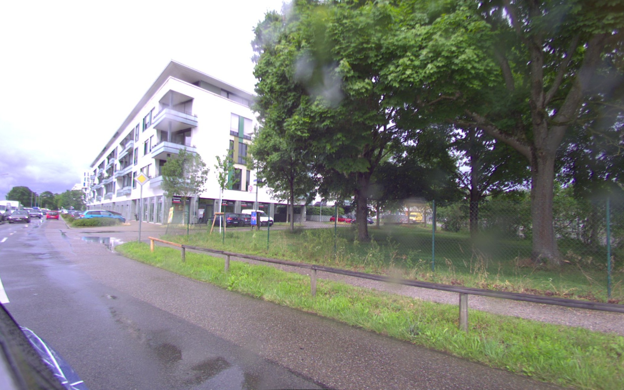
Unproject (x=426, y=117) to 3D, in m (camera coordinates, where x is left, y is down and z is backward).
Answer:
(-2.56, -1.59, -6.97)

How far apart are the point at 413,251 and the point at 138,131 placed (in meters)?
47.3

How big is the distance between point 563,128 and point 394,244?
10.2 meters

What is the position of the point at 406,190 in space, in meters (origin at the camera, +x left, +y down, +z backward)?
(-5.31, -0.16, -17.41)

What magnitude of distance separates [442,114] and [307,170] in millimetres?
16633

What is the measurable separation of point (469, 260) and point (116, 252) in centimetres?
1282

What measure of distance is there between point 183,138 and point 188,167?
13821mm

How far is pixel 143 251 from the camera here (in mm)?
11842

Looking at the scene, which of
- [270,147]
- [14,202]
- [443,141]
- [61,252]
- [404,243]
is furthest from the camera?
[14,202]

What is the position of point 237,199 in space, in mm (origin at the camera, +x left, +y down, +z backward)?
(9256, 718, -43180)

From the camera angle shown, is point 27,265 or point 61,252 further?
point 61,252

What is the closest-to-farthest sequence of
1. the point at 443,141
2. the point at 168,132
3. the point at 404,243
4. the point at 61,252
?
1. the point at 61,252
2. the point at 404,243
3. the point at 443,141
4. the point at 168,132

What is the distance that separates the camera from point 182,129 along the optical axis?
3812 cm

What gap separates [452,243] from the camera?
20.5 m

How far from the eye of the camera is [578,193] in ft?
45.5

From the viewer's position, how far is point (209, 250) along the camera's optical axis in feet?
42.6

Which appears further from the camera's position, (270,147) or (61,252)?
(270,147)

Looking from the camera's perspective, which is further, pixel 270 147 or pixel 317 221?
pixel 317 221

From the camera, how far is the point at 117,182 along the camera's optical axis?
2531 inches

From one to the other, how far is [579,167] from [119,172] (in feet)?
231

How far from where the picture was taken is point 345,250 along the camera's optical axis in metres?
14.3

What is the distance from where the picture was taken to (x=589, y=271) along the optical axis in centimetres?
873

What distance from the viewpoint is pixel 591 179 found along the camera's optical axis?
1333cm
